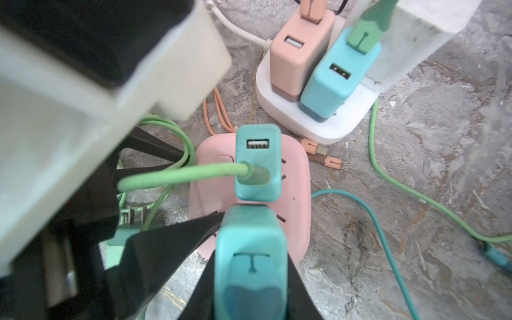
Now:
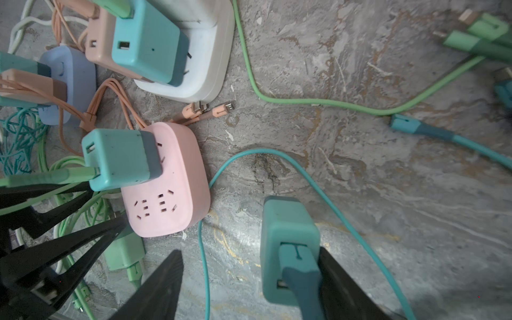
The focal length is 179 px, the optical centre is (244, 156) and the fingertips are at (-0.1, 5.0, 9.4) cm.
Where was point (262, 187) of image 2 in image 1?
[349, 253]
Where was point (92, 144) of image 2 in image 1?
[261, 140]
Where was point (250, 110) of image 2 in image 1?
[359, 174]
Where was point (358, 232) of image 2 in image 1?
out of view
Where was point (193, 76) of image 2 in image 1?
[337, 121]
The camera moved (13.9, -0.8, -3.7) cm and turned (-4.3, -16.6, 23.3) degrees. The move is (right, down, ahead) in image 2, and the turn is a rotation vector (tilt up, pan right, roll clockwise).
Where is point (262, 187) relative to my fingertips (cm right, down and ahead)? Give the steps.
Same point in image 1: (349, 253)
Lens distortion: small
Without the rotation = (349, 253) rotated by (4.3, 16.6, -23.3) degrees = (469, 189)
Disparity in x = 469 - 262 = 207 px
Pixels from centre = 469 - 244 = 225 px
Depth = (focal length × move right - pixels from centre × move ahead) / disparity = (179 × 13.9 - 225 × (-3.7)) / 207 = (2488.1 - (-832.5)) / 207 = 3320.6 / 207 = 16.0 cm
Right of the camera ≈ 1.7 cm
Down from the camera ≈ 2.5 cm
From the fingertips = (right, down, depth) - fingertips = (1.7, 2.5, 16.0) - (-0.1, 5.0, 9.4) = (1.8, -2.5, 6.6) cm
Would closing now pinch that exact spot? no
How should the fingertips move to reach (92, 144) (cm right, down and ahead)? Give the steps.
Same point in image 1: (261, 140)
Lens distortion: small
Without the rotation = (261, 140) rotated by (4.3, 16.6, -23.3) degrees = (304, 108)
Disparity in x = 304 - 92 = 212 px
Pixels from centre = 304 - 244 = 60 px
Depth = (focal length × move right - pixels from centre × move ahead) / disparity = (179 × 13.9 - 60 × (-3.7)) / 212 = (2488.1 - (-222)) / 212 = 2710.1 / 212 = 12.8 cm
Right of the camera = (x - centre x) × depth / focal length = (92 - 244) × 12.8 / 179 = -10.9 cm
Down from the camera = (y - centre y) × depth / focal length = (144 - 156) × 12.8 / 179 = -0.9 cm
From the fingertips = (right, down, depth) - fingertips = (-10.9, -0.9, 12.8) - (-0.1, 5.0, 9.4) = (-10.8, -5.9, 3.4) cm
Would closing now pinch that exact spot? no
